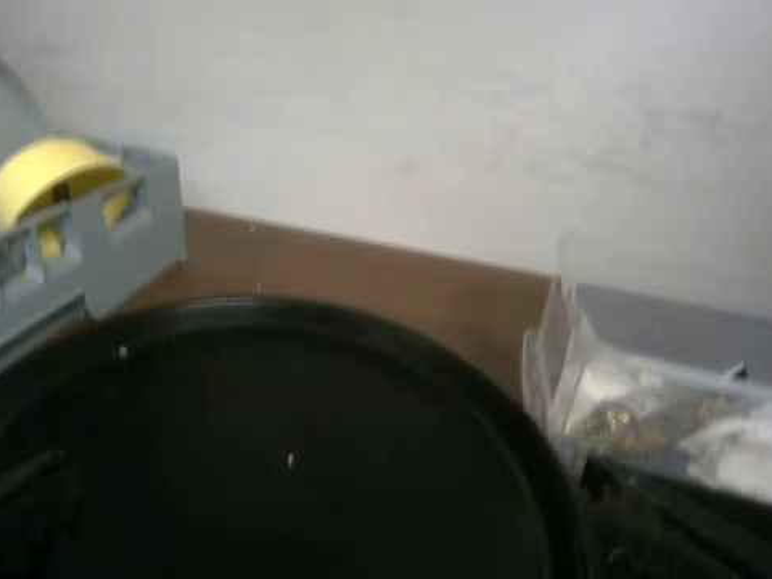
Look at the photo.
Would a move to the left bring the gripper in line with the yellow bowl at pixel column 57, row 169? Format: JSON Answer: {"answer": true}
How far ahead, along the approach direction, is the yellow bowl from the gripper fingers (cm)? Format: JSON Answer: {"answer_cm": 33.0}
